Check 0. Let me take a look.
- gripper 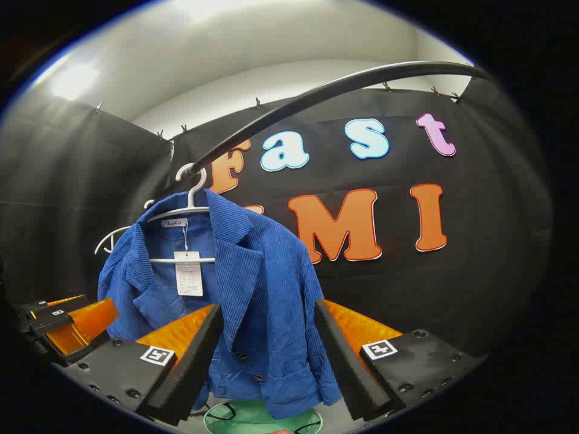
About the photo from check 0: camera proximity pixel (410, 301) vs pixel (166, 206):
pixel (166, 206)
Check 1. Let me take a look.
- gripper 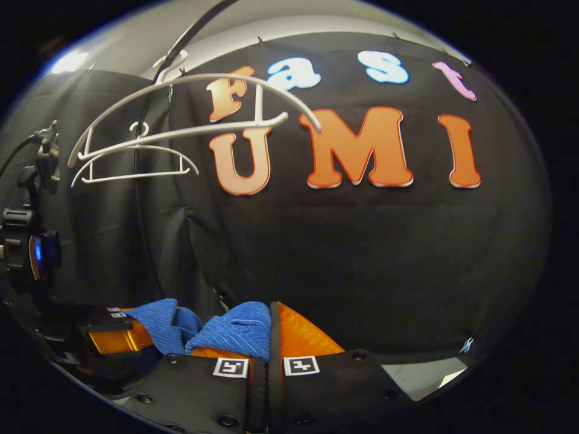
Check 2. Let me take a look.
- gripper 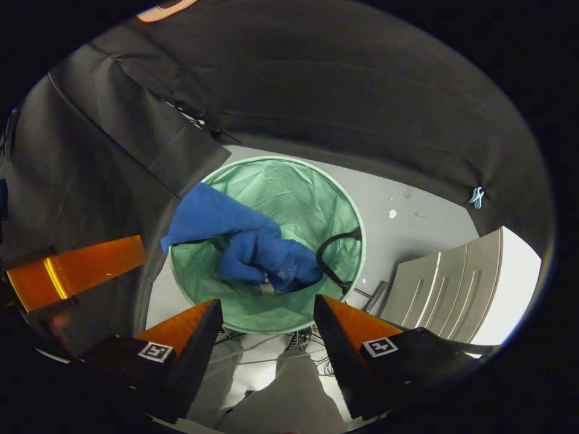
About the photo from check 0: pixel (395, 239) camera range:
73.3 centimetres
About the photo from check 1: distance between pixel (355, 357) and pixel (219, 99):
106.2 centimetres
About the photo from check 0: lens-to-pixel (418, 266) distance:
68.8 centimetres
